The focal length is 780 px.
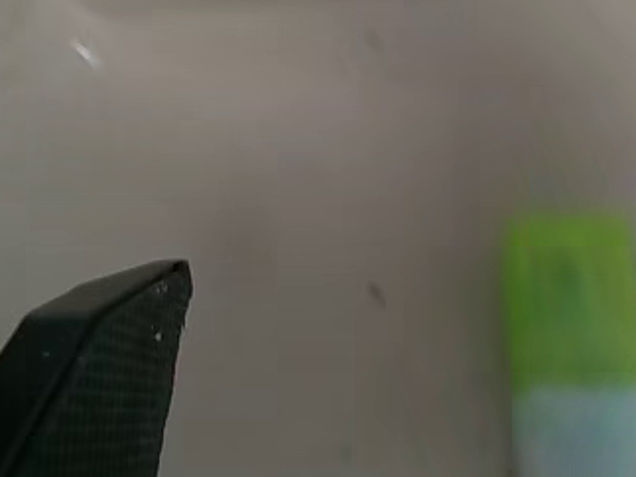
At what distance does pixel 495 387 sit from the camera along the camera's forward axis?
0.463 feet

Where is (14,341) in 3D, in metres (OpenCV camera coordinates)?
(-0.028, 0.009, 0.074)

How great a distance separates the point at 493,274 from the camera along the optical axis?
0.148 metres

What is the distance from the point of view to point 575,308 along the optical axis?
145mm

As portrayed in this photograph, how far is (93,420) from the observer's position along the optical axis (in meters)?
0.074

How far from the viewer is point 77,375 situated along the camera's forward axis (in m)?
0.071

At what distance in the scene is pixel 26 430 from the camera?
0.212 ft

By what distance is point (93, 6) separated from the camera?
17.2cm

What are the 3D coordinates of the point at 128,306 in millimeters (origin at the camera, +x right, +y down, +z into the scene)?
(-20, 7, 85)

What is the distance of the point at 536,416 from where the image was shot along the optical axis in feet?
0.454

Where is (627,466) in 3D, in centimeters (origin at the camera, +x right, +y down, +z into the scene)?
(5.5, 4.0, 13.4)

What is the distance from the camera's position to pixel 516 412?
139 mm
